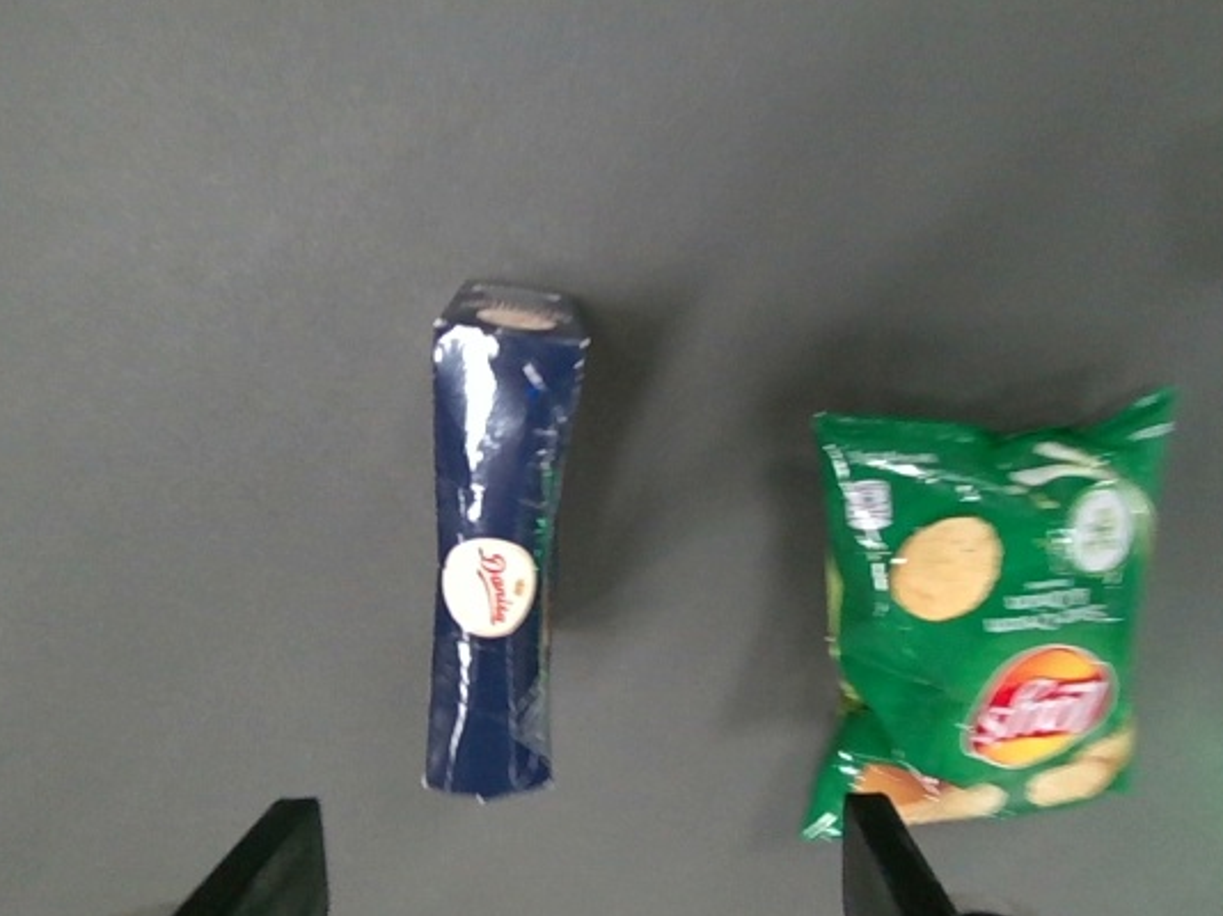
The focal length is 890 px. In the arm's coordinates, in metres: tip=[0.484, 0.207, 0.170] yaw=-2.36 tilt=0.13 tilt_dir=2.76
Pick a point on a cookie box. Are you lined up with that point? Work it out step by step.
Cookie box: pixel (498, 546)
Going straight down, the gripper lands at: (581, 503)
Error right in the image ≈ -0.023 m
Error up in the image ≈ 0.015 m, after correcting for the viewing angle (in raw pixels, the point is below the landing spot)
Image right, in the arm's axes = (cos(yaw), sin(yaw)) = (cos(-2.36), sin(-2.36)) = (-0.710, -0.704)
Image up, in the arm's axes = (-sin(yaw), cos(yaw)) = (0.704, -0.710)
Move = error right * image right + error up * image up = -0.023 * (-0.710, -0.704) + 0.015 * (0.704, -0.710) = (0.027, 0.006) m
Goal = tip + move = (0.484, 0.207) + (0.027, 0.006) = (0.511, 0.213) m
Length of the move = sqrt(0.027^2 + 0.006^2) = 0.028 m
Lined up (within 0.02 m)? 0.028 >= 0.02, so no
